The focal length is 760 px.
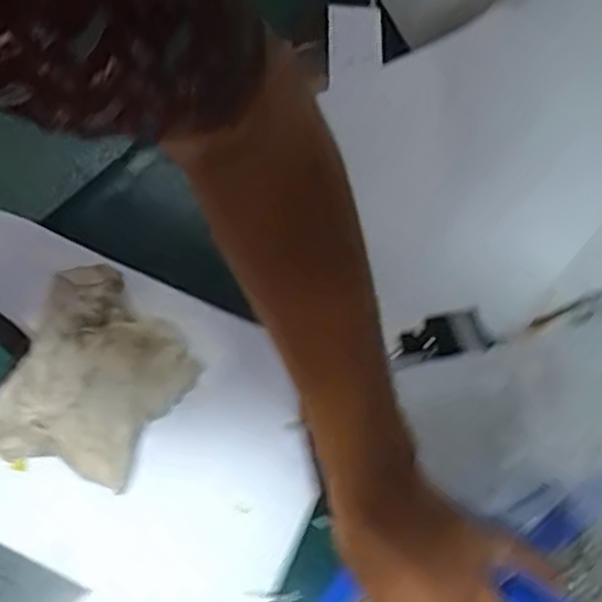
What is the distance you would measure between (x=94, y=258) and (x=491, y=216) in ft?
1.206

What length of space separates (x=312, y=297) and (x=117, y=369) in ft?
0.871

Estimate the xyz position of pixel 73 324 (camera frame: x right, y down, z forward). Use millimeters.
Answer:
(-203, 21, 663)

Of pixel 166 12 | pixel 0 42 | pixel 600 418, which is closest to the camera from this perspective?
pixel 0 42

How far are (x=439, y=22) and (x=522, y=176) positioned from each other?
0.201m

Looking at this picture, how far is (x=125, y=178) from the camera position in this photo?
74.4cm

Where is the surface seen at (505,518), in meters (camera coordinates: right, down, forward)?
(0.154, 0.165, 0.584)

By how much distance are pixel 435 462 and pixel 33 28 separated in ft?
1.449

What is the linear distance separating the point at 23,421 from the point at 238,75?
399 mm

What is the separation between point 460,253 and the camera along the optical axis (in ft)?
2.408

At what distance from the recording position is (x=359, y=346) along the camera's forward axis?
44.6 cm

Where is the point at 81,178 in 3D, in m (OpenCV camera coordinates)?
(-0.447, -0.249, 1.528)

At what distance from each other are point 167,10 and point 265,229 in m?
0.148

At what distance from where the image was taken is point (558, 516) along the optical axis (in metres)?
0.579

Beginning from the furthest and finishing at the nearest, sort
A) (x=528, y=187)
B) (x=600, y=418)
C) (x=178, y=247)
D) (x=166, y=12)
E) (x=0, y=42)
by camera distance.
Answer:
1. (x=178, y=247)
2. (x=528, y=187)
3. (x=600, y=418)
4. (x=166, y=12)
5. (x=0, y=42)

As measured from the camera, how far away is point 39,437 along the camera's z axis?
623 millimetres

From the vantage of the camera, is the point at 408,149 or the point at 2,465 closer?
the point at 2,465

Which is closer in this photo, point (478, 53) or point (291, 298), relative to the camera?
point (291, 298)

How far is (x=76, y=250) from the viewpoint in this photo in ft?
2.276

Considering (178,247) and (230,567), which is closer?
(230,567)

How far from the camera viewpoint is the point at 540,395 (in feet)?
1.915

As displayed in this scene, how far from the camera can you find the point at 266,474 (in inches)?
25.44

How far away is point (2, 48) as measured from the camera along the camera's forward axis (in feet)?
0.898
